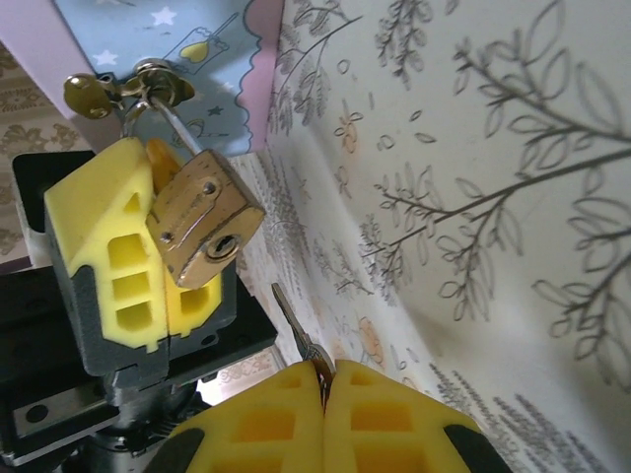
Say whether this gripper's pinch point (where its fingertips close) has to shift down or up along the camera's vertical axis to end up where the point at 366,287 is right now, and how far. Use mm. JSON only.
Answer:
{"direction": "up", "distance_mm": 20}

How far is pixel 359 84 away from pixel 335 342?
0.128 metres

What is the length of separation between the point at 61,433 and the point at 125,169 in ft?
0.316

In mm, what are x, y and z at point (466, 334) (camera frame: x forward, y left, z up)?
(74, -28, -19)

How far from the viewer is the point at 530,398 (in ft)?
0.200

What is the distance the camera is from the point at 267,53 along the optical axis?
0.140 m

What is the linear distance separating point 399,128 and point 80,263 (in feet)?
0.299

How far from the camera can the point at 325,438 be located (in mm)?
61

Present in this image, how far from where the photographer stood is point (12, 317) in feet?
0.457

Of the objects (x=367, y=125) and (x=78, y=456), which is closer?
(x=367, y=125)

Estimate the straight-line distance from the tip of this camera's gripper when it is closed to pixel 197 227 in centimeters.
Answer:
5.2

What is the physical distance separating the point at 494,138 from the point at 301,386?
5.8cm

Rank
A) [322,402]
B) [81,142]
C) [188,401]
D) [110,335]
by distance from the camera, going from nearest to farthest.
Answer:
[322,402]
[110,335]
[188,401]
[81,142]

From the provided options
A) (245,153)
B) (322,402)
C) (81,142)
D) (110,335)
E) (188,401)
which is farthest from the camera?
(81,142)

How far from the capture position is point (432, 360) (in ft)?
0.297

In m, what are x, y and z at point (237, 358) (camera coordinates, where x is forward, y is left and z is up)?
(0.162, 0.034, -0.051)

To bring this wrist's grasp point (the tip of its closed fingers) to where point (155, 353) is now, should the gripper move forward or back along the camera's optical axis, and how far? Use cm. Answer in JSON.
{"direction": "forward", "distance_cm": 3.7}

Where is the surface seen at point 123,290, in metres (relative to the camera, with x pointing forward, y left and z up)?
(0.116, 0.059, -0.016)

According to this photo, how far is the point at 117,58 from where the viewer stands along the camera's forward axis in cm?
11.9

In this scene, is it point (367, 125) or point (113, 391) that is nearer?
point (367, 125)

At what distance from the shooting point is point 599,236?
4.2cm

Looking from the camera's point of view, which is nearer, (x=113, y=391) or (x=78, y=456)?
(x=113, y=391)

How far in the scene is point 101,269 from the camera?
4.27 inches

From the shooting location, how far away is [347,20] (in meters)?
0.082

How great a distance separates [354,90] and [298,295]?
174mm

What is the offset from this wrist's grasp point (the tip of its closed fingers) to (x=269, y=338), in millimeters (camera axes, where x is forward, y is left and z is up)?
(76, 23, -9)

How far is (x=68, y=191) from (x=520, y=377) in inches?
4.91
